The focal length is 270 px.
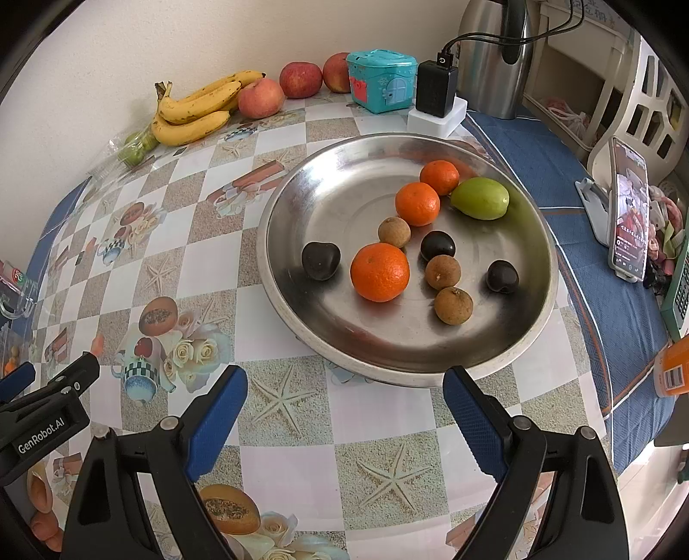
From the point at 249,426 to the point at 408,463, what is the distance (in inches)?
4.24

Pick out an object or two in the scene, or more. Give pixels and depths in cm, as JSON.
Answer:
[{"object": "metal tray", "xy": [302, 302], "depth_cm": 17.5}]

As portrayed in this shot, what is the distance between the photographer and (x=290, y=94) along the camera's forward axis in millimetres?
339

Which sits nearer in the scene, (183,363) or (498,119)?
(183,363)

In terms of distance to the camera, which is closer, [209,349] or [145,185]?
[209,349]

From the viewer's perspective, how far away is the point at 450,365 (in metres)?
0.15

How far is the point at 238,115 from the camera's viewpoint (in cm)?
35.0

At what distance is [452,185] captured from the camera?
0.20 meters

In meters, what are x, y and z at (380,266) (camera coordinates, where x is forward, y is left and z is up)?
(0.161, -0.023, 0.019)

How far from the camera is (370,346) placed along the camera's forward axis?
0.17m

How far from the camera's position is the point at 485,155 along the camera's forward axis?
0.25 metres

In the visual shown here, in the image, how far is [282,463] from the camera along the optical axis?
145 millimetres

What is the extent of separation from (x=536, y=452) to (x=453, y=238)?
0.607 ft

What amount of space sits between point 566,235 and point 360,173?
229 millimetres

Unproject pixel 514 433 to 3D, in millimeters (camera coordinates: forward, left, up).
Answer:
(61, -53, -43)

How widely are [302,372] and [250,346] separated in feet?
0.15

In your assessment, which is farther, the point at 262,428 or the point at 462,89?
the point at 462,89

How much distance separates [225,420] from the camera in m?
0.08
